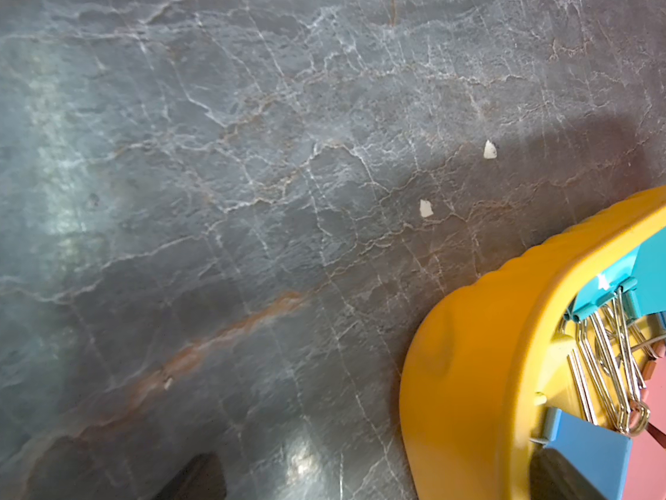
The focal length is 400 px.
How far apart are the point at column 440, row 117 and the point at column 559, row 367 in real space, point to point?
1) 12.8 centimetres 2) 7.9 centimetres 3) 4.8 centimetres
1
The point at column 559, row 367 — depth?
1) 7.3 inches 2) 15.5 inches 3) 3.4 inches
1
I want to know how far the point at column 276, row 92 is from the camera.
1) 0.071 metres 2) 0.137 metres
2
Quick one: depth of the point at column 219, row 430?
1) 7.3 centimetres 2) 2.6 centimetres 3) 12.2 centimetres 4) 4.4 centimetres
3
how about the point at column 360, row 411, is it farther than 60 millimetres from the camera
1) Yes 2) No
1
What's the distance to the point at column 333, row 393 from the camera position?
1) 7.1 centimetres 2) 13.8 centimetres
2
